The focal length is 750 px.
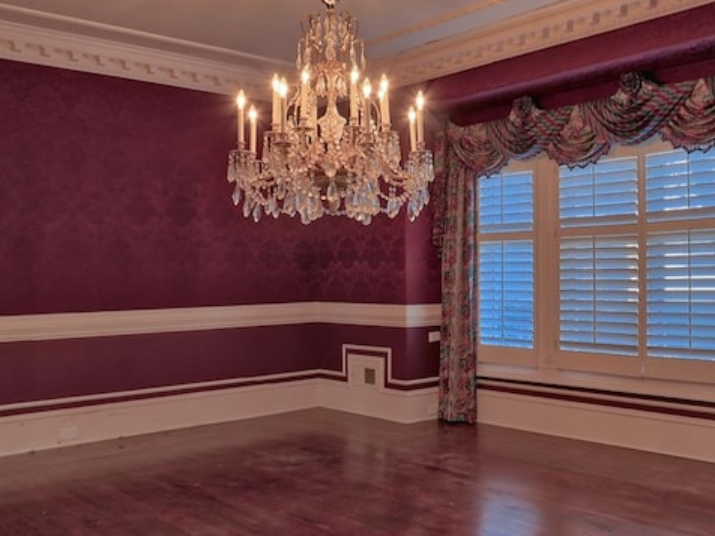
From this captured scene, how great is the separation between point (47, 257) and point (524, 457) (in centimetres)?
359

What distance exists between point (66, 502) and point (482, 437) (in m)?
2.82

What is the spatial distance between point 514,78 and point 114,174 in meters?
3.04

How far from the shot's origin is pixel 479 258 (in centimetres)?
610

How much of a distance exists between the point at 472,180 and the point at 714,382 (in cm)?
234

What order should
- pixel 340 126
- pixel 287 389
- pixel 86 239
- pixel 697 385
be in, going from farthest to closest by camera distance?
pixel 287 389 > pixel 86 239 > pixel 697 385 > pixel 340 126

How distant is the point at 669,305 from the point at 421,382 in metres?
2.13

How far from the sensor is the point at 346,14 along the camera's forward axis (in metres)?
3.61

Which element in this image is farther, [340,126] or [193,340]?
[193,340]

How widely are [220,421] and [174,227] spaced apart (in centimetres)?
162

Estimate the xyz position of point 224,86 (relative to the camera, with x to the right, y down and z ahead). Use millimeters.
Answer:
(-1096, -1505, 6290)

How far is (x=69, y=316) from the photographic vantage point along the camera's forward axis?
5.53 m

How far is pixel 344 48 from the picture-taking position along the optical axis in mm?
3452

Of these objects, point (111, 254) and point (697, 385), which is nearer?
point (697, 385)

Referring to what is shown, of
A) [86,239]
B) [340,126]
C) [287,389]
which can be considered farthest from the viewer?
[287,389]

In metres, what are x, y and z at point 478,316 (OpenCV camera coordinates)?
(0.99, 0.39, 6.07)

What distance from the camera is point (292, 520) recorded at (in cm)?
375

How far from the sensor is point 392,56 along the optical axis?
230 inches

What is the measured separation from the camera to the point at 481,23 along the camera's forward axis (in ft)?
16.5

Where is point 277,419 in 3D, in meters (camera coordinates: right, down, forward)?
(-0.67, 1.27, 6.30)

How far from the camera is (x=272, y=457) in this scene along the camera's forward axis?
5024 mm

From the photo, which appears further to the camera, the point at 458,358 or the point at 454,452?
the point at 458,358

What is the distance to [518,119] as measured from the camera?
17.8ft
